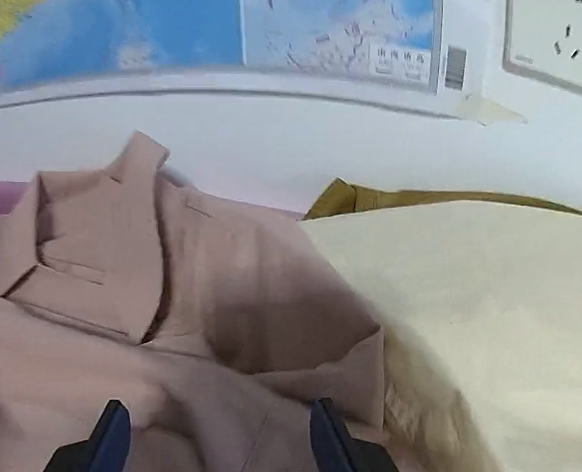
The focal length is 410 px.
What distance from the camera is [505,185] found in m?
0.278

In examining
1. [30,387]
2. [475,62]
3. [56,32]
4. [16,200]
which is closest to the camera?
[30,387]

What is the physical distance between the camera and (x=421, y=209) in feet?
0.788

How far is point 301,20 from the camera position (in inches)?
9.98

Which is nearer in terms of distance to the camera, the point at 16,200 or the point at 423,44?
the point at 423,44

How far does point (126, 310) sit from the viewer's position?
0.263 m

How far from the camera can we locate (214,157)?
1.092 feet

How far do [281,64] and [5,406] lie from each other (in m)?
0.290

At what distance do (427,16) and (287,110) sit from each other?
125 millimetres

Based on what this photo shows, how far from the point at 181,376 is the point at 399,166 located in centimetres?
21.2

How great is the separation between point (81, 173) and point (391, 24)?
289mm

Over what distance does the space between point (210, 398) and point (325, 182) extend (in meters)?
0.193

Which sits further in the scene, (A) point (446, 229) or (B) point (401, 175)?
(B) point (401, 175)

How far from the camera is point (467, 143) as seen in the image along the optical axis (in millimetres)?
272

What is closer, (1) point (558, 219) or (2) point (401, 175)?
(1) point (558, 219)

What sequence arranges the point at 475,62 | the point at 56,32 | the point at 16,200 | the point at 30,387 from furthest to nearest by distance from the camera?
the point at 16,200, the point at 56,32, the point at 475,62, the point at 30,387

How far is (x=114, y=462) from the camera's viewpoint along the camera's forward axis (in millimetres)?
83

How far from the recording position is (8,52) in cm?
30.8

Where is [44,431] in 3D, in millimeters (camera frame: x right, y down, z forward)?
(-135, 106, 177)

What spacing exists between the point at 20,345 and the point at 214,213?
15.4 cm

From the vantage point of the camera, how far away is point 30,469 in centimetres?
15.2

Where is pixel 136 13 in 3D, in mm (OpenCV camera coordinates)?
(-109, -180, 272)

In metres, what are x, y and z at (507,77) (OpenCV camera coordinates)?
(0.146, -0.110, 0.231)
